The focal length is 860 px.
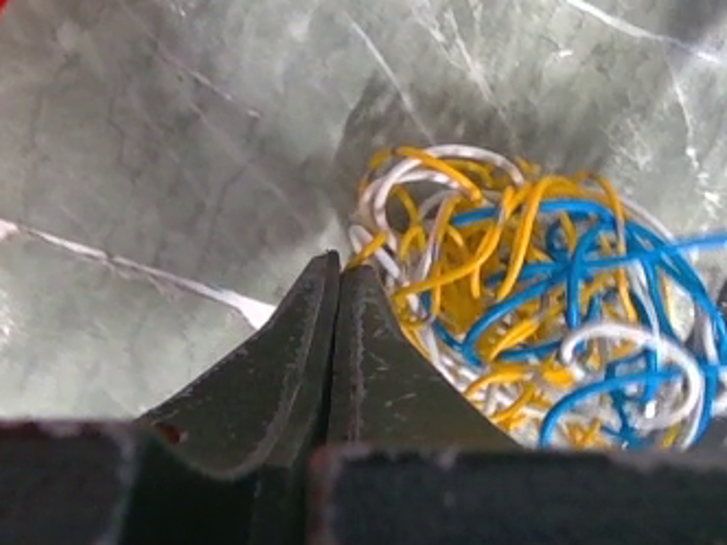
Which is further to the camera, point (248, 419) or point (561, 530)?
point (248, 419)

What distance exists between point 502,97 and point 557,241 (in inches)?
1.25

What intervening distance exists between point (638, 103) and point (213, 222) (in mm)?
95

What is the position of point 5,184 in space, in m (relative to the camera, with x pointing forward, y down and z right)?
(0.136, -0.014, -0.057)

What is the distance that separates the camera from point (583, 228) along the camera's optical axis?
0.156m

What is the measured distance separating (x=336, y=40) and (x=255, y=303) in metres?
0.053

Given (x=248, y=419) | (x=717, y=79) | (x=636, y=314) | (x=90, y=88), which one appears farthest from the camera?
(x=717, y=79)

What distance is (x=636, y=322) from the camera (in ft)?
0.513

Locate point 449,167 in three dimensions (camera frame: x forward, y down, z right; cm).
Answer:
(16.0, -2.0, 1.6)

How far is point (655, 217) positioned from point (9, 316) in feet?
0.465

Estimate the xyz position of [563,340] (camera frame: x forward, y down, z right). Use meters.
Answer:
(0.147, 0.011, 0.034)

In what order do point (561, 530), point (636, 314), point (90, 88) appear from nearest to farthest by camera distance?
point (561, 530) → point (90, 88) → point (636, 314)

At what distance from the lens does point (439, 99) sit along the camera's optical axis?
0.161 meters

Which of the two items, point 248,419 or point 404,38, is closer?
point 248,419

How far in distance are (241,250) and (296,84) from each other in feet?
0.108

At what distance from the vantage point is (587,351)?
154mm

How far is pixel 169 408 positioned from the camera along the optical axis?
0.286ft

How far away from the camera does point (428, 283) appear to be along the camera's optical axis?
0.150 metres

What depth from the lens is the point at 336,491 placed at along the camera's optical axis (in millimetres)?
34

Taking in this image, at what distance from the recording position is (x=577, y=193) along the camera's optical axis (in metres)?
0.155

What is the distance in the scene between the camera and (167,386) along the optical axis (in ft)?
0.554
